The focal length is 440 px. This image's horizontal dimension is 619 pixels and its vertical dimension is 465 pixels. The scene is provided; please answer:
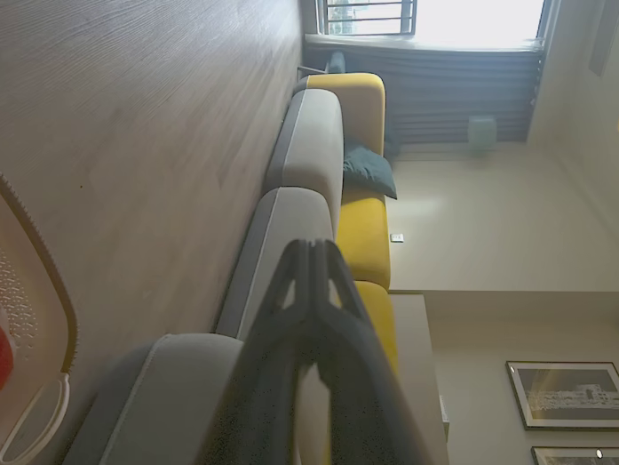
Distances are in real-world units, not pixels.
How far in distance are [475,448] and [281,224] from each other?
5.337 ft

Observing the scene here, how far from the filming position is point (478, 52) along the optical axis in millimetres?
3553

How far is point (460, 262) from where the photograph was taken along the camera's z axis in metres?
2.90

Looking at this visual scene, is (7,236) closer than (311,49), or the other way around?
(7,236)

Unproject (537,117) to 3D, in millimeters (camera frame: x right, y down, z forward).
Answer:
(2151, -1082, 3951)

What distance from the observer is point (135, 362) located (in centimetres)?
79.3

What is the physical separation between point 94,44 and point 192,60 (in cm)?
49.1

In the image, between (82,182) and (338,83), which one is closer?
(82,182)

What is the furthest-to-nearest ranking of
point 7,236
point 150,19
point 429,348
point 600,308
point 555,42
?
point 555,42, point 600,308, point 429,348, point 150,19, point 7,236

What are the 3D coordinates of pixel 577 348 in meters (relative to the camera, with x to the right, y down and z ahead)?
(1.740, 0.752, 2.805)

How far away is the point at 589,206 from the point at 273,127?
8.953ft

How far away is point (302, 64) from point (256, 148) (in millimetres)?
1865

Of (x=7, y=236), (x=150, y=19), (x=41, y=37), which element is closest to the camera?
(x=7, y=236)

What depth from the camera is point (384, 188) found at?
2911mm

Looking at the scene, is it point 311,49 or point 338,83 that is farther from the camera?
point 311,49

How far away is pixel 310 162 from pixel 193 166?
92.8 centimetres

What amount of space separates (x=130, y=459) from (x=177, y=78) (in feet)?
2.99

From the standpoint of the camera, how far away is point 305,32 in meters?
3.53

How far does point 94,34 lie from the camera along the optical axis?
31.48 inches

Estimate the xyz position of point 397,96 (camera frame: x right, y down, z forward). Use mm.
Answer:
(789, -1231, 3828)

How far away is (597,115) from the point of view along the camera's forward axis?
3565 millimetres

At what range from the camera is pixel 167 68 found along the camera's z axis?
110.0cm

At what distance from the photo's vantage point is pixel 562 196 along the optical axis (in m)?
3.51
